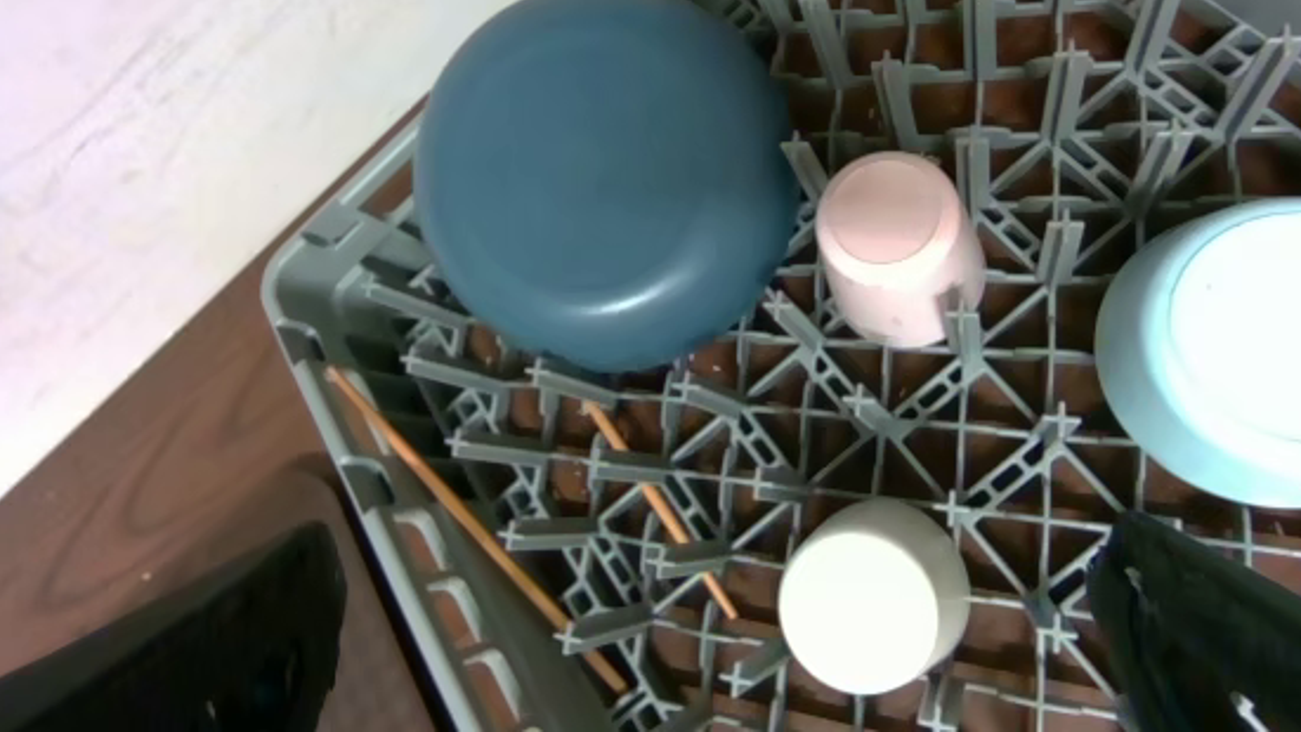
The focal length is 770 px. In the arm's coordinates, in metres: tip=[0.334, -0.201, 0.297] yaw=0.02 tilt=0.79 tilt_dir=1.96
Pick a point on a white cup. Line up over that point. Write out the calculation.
White cup: at (872, 603)
Spot straight below the gripper: (897, 555)
Error right in the picture ≈ -0.010 m
Error up in the picture ≈ -0.017 m
Picture right, in the arm's axes = (cos(yaw), sin(yaw)) = (cos(0.02), sin(0.02)) = (1.000, 0.020)
Picture up, in the arm's axes = (-sin(yaw), cos(yaw)) = (-0.020, 1.000)
Move = error right × picture right + error up × picture up = -0.010 × (1.000, 0.020) + (-0.017) × (-0.020, 1.000) = (-0.010, -0.017) m
Target = tip + move = (0.334, -0.201) + (-0.010, -0.017) = (0.324, -0.218) m
Length of the move = √((-0.010)² + (-0.017)²) = 0.01972 m
Already lined up (within 0.02 m)? 0.01972 < 0.02, so yes
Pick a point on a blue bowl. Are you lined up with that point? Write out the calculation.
Blue bowl: at (605, 185)
Spot straight below the gripper: (897, 555)
Error right in the picture ≈ -0.120 m
Error up in the picture ≈ 0.160 m
Picture right, in the arm's axes = (cos(yaw), sin(yaw)) = (cos(0.02), sin(0.02)) = (1.000, 0.020)
Picture up, in the arm's axes = (-sin(yaw), cos(yaw)) = (-0.020, 1.000)
Move = error right × picture right + error up × picture up = -0.120 × (1.000, 0.020) + 0.160 × (-0.020, 1.000) = (-0.123, 0.158) m
Target = tip + move = (0.334, -0.201) + (-0.123, 0.158) = (0.211, -0.043) m
Length of the move = √((-0.123)² + 0.158²) = 0.200 m
Lined up (within 0.02 m)? 0.200 ≥ 0.02, so no
